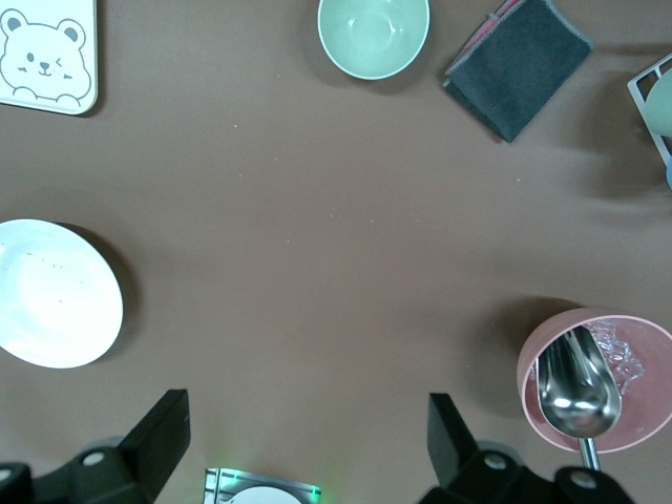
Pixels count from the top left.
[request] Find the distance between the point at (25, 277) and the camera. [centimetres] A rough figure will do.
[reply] The depth is 59 centimeters.
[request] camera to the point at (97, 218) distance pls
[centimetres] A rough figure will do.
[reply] Roughly 57 centimeters.
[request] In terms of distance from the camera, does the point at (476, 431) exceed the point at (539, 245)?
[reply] yes
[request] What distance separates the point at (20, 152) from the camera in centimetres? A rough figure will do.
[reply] Looks like 54 centimeters.
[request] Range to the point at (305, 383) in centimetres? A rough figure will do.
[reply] Roughly 63 centimeters from the viewpoint.
